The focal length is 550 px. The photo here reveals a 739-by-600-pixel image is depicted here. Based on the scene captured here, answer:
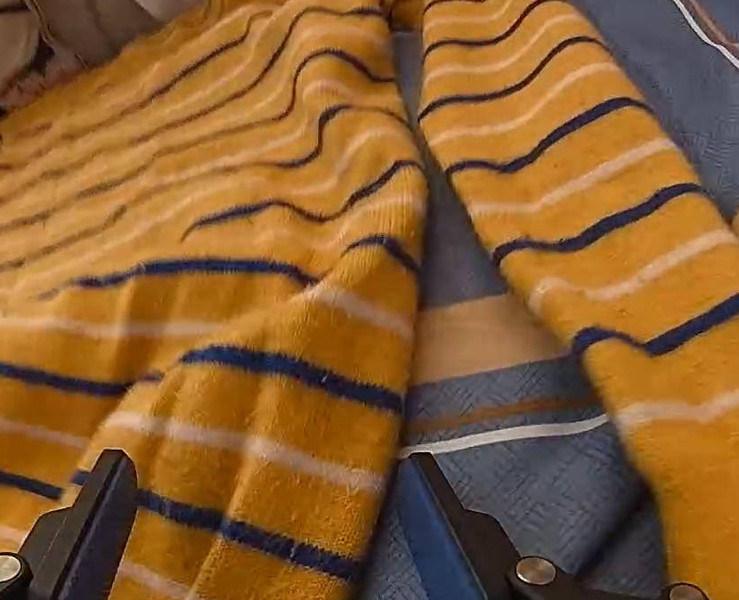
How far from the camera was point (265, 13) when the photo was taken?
0.935 feet

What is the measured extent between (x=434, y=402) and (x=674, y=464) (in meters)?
0.07

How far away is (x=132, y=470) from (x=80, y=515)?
22mm

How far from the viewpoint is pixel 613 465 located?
113 mm

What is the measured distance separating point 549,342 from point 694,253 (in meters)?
0.05

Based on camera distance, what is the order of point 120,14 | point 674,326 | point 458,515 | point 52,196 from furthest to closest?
point 120,14, point 52,196, point 674,326, point 458,515

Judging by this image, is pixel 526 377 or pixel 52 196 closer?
pixel 526 377

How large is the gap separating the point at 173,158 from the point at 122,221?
44 mm

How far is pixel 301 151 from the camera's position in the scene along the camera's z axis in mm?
221

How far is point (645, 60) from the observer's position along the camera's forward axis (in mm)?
194

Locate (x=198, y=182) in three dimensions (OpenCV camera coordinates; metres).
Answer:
(-0.073, -0.052, 0.226)

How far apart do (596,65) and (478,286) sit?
9.5cm

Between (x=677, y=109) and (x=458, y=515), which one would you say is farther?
(x=677, y=109)

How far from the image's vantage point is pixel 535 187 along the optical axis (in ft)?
0.53

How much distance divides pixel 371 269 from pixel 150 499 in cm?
8.4

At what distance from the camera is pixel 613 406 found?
0.11m

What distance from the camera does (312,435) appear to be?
0.13m

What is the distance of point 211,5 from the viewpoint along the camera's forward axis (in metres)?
0.39

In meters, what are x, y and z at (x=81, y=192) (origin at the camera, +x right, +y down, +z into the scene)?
(-0.167, -0.065, 0.286)

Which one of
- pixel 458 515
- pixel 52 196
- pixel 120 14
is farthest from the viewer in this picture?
pixel 120 14

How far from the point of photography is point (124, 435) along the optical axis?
0.443ft

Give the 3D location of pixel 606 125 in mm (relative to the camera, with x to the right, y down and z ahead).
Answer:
(78, -55, 158)

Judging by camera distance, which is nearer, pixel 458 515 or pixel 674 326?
pixel 458 515
